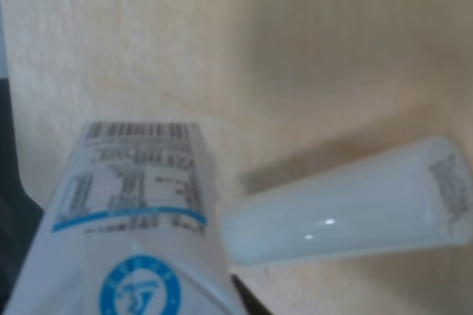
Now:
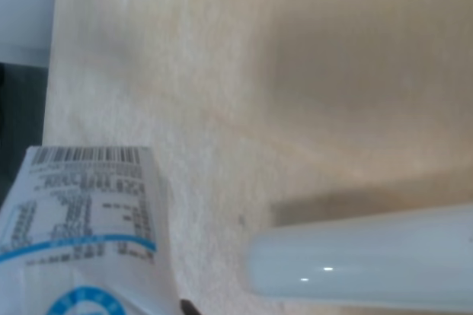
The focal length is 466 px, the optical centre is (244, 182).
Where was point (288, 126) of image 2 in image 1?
[210, 130]
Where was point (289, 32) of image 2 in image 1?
[193, 40]
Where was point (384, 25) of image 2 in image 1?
[274, 20]
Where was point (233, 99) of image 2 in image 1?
[155, 113]
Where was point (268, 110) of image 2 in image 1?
[189, 118]
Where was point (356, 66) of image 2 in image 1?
[258, 63]
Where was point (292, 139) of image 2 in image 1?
[217, 142]
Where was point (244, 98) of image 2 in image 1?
[165, 111]
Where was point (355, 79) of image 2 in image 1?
[260, 75]
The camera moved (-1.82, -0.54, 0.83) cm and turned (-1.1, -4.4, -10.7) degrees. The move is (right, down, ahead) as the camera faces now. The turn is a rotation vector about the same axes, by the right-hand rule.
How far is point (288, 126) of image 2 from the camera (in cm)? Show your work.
Same point in image 1: (210, 130)
Lens distortion: small
With the camera's turn undone = (210, 130) rotated by (1.1, 4.4, 10.7) degrees = (257, 119)
Disparity in x = 257 − 288 = -31 px
Pixels from centre = 257 − 244 = 13 px
Depth = (focal length × move right − pixels from centre × move ahead) ÷ disparity = (466 × (-1.82) − 13 × 0.83) ÷ (-31) = (-848.12 − 10.79) ÷ (-31) = -858.91 ÷ (-31) = 27.7 cm
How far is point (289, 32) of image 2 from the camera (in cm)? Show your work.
Same point in image 1: (193, 40)
Lens distortion: small
With the camera's turn undone = (193, 40) rotated by (1.1, 4.4, 10.7) degrees = (257, 27)
Disparity in x = 257 − 289 = -32 px
Pixels from centre = 257 − 244 = 13 px
Depth = (focal length × move right − pixels from centre × move ahead) ÷ disparity = (466 × (-1.82) − 13 × 0.83) ÷ (-32) = (-848.12 − 10.79) ÷ (-32) = -858.91 ÷ (-32) = 26.8 cm
